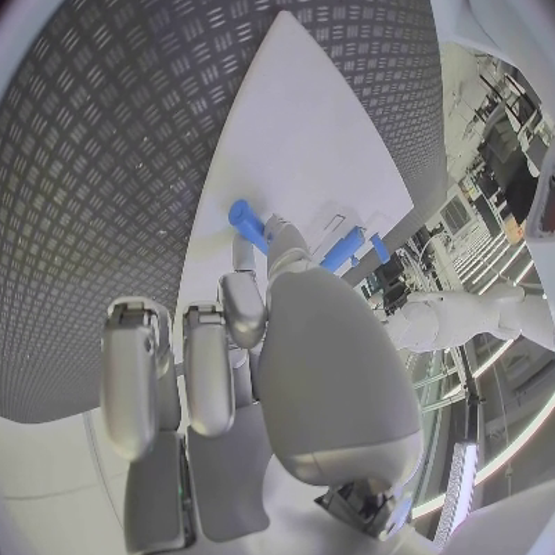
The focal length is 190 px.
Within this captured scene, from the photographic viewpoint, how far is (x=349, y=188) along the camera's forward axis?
16.3 centimetres

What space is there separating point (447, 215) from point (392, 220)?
8.757ft

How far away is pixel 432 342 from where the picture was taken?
32.0 cm

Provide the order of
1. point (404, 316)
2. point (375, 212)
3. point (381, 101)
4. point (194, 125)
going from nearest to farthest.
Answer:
point (194, 125)
point (381, 101)
point (375, 212)
point (404, 316)

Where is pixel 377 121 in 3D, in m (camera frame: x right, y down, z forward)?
(0.075, -0.097, 0.113)

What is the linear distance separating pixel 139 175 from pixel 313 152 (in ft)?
0.336

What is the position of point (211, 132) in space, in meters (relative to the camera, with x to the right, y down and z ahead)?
(-0.032, -0.056, 0.078)

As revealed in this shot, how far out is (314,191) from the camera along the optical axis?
0.144 m

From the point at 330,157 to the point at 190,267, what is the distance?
0.411 ft

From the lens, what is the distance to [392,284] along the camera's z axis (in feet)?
4.808

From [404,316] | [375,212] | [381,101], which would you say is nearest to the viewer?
[381,101]

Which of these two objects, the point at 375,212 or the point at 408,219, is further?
the point at 408,219

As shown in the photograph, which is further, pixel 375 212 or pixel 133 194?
pixel 375 212

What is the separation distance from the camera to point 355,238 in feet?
0.633

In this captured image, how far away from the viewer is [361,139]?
0.119 meters

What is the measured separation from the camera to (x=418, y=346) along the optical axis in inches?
12.83

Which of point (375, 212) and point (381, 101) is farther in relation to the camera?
point (375, 212)

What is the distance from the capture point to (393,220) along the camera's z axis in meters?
0.303

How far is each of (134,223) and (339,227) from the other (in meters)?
0.175

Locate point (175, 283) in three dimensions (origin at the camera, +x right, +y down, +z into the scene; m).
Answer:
(-0.089, 0.003, 0.148)

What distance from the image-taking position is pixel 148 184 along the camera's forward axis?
0.079 m

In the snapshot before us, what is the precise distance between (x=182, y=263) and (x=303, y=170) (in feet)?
0.349

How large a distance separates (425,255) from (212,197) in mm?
867
